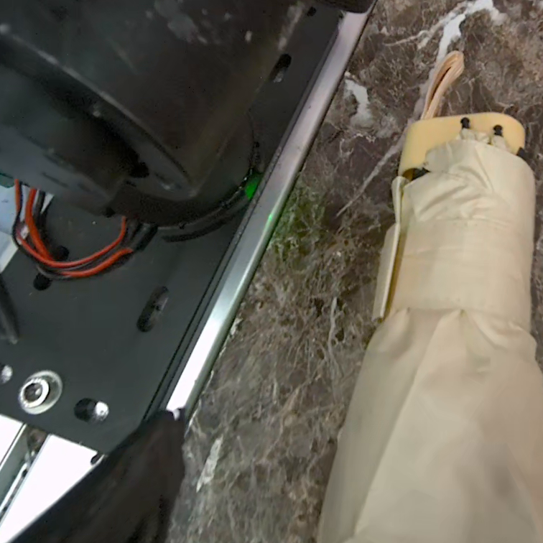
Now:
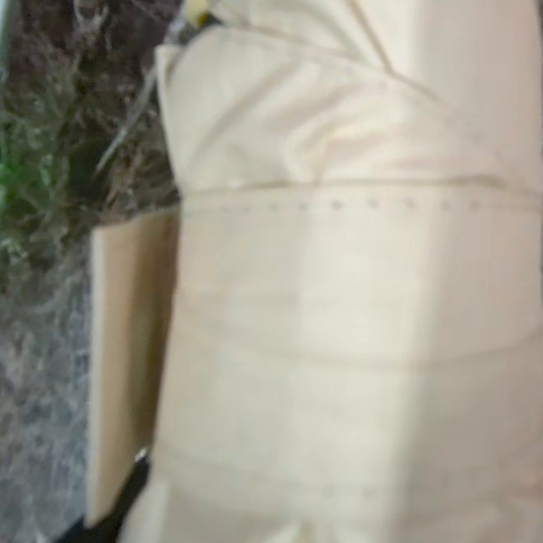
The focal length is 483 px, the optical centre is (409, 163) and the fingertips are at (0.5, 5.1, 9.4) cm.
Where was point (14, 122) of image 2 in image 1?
[304, 187]
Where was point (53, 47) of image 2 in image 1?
[327, 160]
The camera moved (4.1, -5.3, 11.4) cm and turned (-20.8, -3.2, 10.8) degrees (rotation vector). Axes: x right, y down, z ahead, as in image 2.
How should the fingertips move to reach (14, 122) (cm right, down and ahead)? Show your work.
In image 1: (304, 187)
Lens distortion: small
With the camera's turn undone = (304, 187) rotated by (20.8, 3.2, -10.8) degrees = (318, 26)
Shift in x = 318 - 14 = 304 px
Pixels from centre = 318 - 409 = -91 px
Depth = (focal length * move right - pixels from centre * move ahead) / shift = (483 * 4.1 - (-91) * 11.4) / 304 = (1980.3 - (-1037.4)) / 304 = 3017.7 / 304 = 9.9 cm
Right of the camera = (x - centre x) * depth / focal length = (14 - 409) * 9.9 / 483 = -8.1 cm
Down from the camera = (y - centre y) * depth / focal length = (122 - 163) * 9.9 / 483 = -0.8 cm
Offset = (right, down, depth) - fingertips = (-8.1, -0.8, 9.9) - (0.5, 5.1, 9.4) = (-8.6, -5.9, 0.5) cm
Between the fingers? no
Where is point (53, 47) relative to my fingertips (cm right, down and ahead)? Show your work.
In image 1: (327, 160)
Lens distortion: small
With the camera's turn undone = (327, 160) rotated by (20.8, 3.2, -10.8) degrees = (334, -8)
Shift in x = 334 - 53 = 281 px
Pixels from centre = 334 - 409 = -75 px
Depth = (focal length * move right - pixels from centre * move ahead) / shift = (483 * 4.1 - (-75) * 11.4) / 281 = (1980.3 - (-855)) / 281 = 2835.3 / 281 = 10.1 cm
Right of the camera = (x - centre x) * depth / focal length = (53 - 409) * 10.1 / 483 = -7.4 cm
Down from the camera = (y - centre y) * depth / focal length = (47 - 163) * 10.1 / 483 = -2.4 cm
Offset = (right, down, depth) - fingertips = (-7.4, -2.4, 10.1) - (0.5, 5.1, 9.4) = (-7.9, -7.5, 0.7) cm
Between the fingers? no
